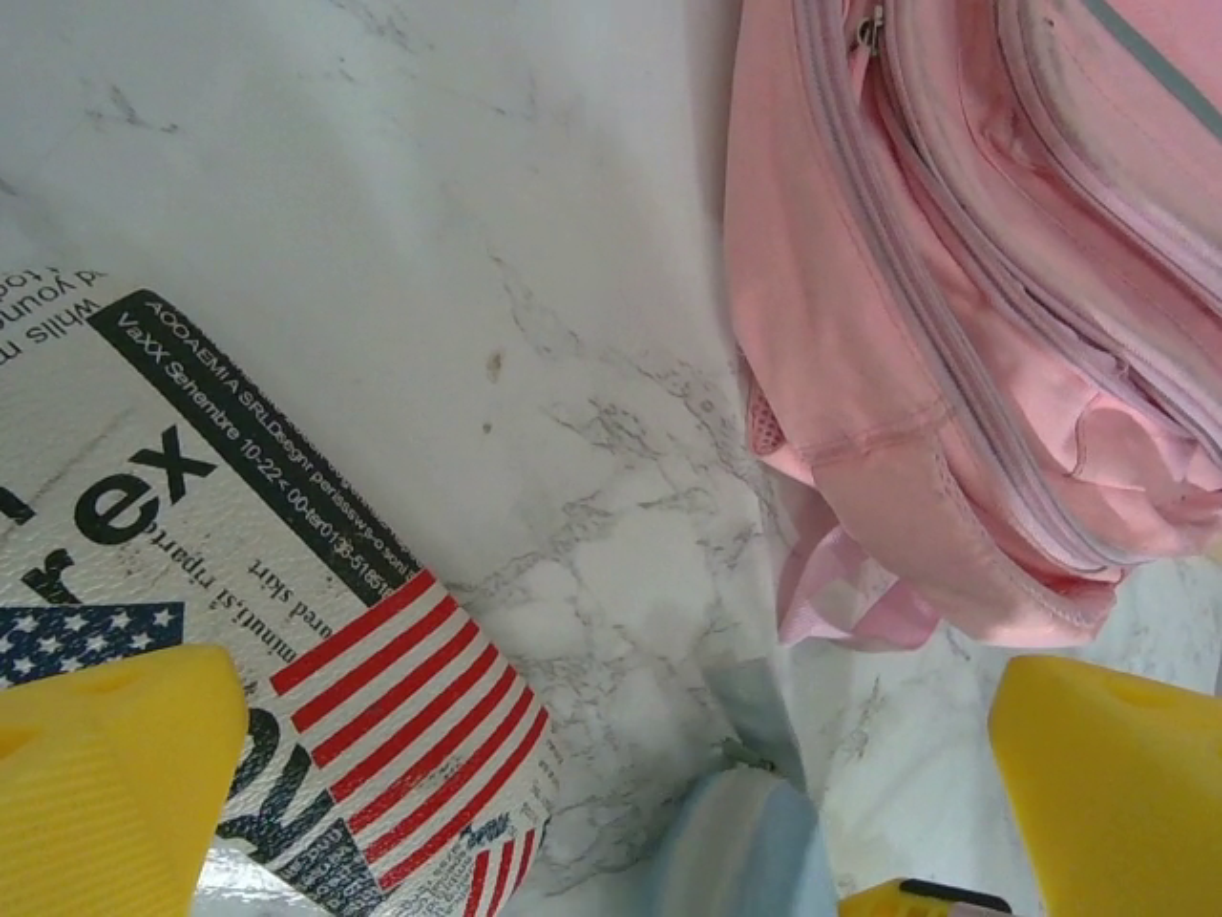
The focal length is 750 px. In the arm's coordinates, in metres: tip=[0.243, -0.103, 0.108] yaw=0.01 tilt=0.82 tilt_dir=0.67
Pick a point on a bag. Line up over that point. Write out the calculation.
Bag: at (974, 201)
Spot straight below the gripper: (396, 591)
Error right in the image ≈ 0.150 m
Error up in the image ≈ 0.096 m
Image right, in the arm's axes = (cos(yaw), sin(yaw)) = (cos(0.01), sin(0.01)) = (1.000, 0.010)
Image up, in the arm's axes = (-sin(yaw), cos(yaw)) = (-0.010, 1.000)
Move = error right × image right + error up × image up = 0.150 × (1.000, 0.010) + 0.096 × (-0.010, 1.000) = (0.149, 0.098) m
Target = tip + move = (0.243, -0.103) + (0.149, 0.098) = (0.392, -0.005) m
Distance to move = √(0.149² + 0.098²) = 0.178 m
Lined up to begin with (within 0.02 m)? 0.178 ≥ 0.02, so no
